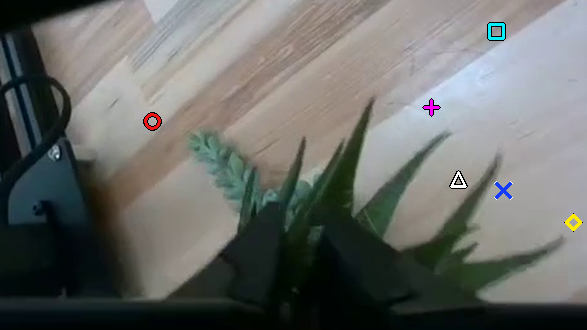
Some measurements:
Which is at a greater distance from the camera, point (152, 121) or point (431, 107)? Point (152, 121)
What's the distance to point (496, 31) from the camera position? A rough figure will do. Around 162 millimeters
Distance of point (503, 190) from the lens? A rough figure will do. Around 159 millimeters
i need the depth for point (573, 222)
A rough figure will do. Around 149 millimeters
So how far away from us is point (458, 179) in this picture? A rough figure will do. Around 166 millimeters
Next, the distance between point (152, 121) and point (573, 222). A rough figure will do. Around 208 millimeters
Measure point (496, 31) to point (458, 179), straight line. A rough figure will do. Around 58 millimeters
